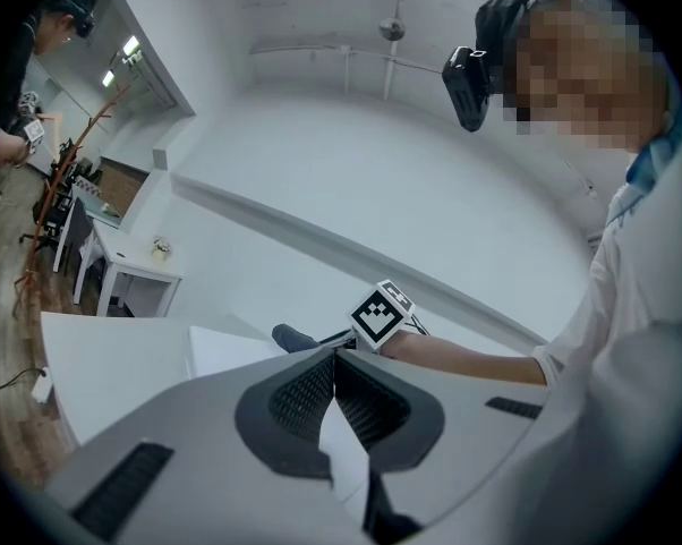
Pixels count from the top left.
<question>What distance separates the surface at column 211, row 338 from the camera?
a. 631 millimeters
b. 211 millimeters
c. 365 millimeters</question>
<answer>b. 211 millimeters</answer>
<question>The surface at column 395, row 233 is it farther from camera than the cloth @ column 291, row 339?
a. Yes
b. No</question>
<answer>a. Yes</answer>
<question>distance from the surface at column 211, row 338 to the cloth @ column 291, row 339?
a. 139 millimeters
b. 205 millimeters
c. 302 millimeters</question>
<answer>a. 139 millimeters</answer>
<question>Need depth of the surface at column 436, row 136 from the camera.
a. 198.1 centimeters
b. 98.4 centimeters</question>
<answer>b. 98.4 centimeters</answer>
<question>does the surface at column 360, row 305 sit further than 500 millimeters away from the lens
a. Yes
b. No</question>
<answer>b. No</answer>
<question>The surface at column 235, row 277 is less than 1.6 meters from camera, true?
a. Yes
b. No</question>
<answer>a. Yes</answer>
